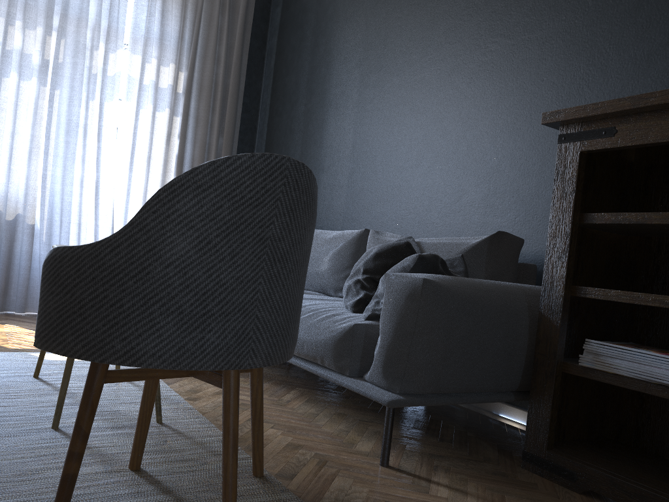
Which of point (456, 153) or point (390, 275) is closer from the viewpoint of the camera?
point (390, 275)

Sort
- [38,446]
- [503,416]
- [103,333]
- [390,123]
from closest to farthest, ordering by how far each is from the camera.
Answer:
[103,333], [38,446], [503,416], [390,123]

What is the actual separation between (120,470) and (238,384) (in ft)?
1.62

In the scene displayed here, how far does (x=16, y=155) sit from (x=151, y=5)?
1.49m

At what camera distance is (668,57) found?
6.74ft

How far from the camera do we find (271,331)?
4.19 ft

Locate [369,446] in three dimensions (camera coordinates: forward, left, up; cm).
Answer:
(194, -12, -63)

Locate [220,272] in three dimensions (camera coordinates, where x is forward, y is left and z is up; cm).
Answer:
(117, 23, -3)

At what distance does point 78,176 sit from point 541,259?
3269mm

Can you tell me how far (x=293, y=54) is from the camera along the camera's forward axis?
4636mm

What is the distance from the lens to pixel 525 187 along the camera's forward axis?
2533 millimetres

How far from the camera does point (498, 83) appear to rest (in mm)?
2728

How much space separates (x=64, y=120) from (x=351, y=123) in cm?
206

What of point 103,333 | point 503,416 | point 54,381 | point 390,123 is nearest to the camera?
point 103,333

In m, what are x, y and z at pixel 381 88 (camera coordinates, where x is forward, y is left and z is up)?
(3.54, -0.29, 1.05)

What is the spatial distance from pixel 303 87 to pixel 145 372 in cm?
349

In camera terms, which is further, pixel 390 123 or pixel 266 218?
pixel 390 123

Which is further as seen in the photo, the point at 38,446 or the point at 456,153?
the point at 456,153

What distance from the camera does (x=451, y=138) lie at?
296 cm

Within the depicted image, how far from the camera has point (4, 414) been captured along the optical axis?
1835 millimetres

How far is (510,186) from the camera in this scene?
260 cm

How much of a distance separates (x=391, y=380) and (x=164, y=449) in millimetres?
698

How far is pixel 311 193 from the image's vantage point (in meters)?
1.29
